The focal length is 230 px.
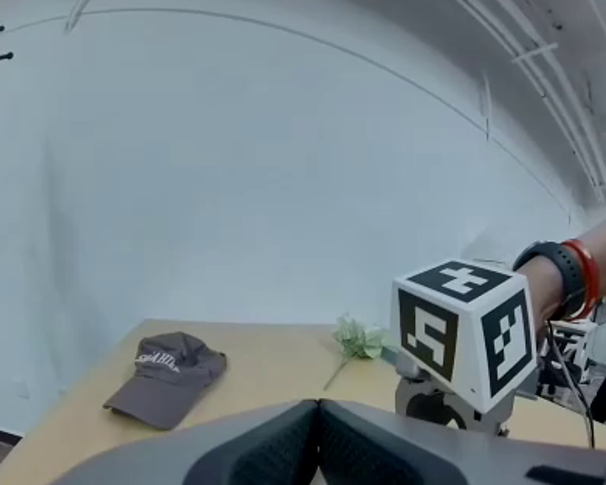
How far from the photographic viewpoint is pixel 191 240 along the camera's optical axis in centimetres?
95.2

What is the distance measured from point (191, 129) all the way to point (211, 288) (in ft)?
2.349

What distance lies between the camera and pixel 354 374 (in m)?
0.559

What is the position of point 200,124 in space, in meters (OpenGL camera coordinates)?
(-0.460, 0.542, -1.004)

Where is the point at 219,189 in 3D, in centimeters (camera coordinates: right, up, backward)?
(-36.0, 23.3, -100.4)

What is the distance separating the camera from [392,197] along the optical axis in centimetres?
125.9

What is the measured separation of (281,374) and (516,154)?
2.776 m

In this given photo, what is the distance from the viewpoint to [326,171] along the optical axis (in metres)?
1.154

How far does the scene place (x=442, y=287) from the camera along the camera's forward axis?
0.125 meters

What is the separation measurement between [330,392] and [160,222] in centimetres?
91.6

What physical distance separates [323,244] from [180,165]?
28.79 inches

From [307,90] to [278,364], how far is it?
1281mm

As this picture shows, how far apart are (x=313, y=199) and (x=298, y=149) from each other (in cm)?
25.3

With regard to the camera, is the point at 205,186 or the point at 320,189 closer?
the point at 205,186

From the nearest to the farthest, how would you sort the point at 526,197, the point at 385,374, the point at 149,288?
the point at 385,374 → the point at 149,288 → the point at 526,197

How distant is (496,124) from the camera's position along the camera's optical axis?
169.5 cm

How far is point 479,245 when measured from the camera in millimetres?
1365

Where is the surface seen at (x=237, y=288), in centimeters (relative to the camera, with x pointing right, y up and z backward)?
(-28.5, -19.7, -98.9)

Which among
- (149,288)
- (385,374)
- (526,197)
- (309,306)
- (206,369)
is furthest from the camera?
(526,197)

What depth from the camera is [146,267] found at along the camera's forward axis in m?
0.888

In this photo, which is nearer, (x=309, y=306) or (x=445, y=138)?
(x=309, y=306)

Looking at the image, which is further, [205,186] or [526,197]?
[526,197]

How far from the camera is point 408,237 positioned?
4.179 feet
